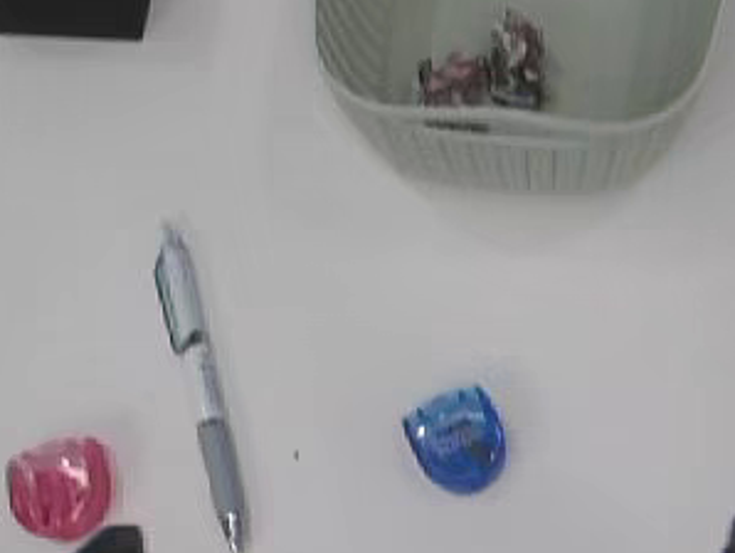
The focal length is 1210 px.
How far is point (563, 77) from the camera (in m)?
0.537
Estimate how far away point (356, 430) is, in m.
0.496
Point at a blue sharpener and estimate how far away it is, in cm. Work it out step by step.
Location: (457, 438)
Opposite edges: (437, 396), (483, 487)
Span in pixels = sqrt((483 - 437)**2 + (487 - 396)**2) = 102 px
True span ~ 4.0 cm
Depth = focal length * true span / span in pixels = 1210 * 4.0 / 102 = 47.5 cm
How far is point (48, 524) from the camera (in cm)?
47.8
